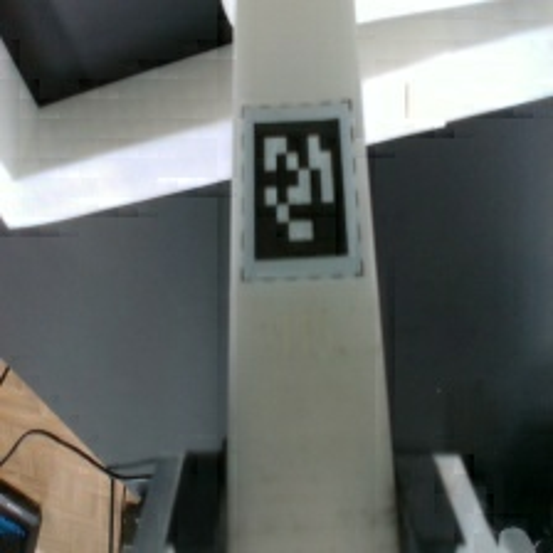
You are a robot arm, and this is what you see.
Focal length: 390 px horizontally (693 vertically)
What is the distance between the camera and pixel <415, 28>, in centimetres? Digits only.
15.0

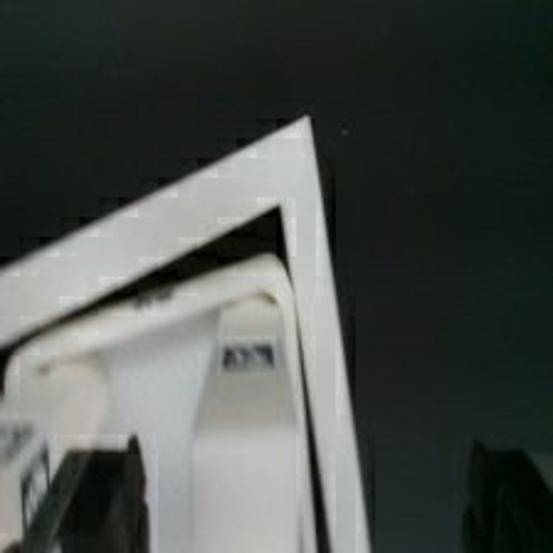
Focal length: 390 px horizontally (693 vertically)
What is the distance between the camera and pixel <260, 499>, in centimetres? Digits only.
11.4

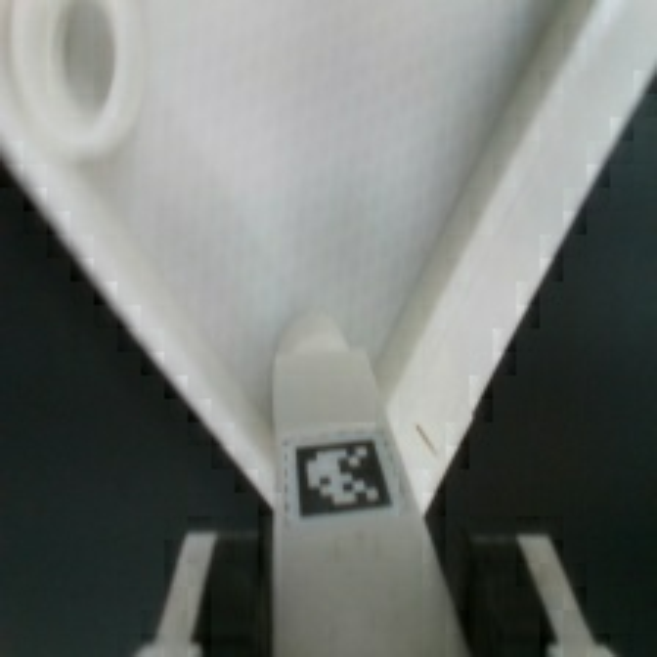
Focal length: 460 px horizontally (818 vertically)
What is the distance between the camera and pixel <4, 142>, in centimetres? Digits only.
13.9

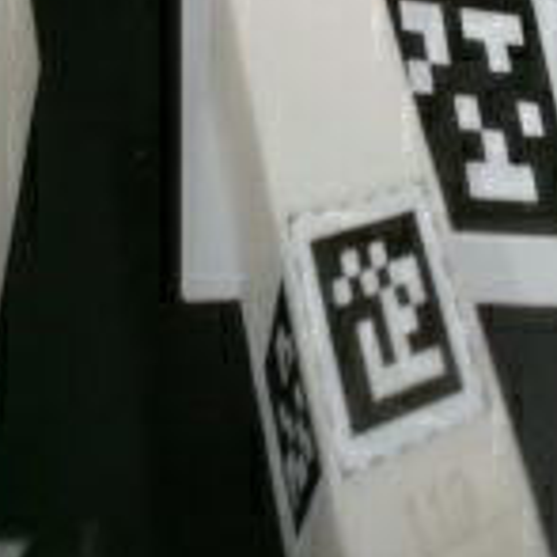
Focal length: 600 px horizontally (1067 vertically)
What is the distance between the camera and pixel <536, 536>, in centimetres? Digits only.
8.6

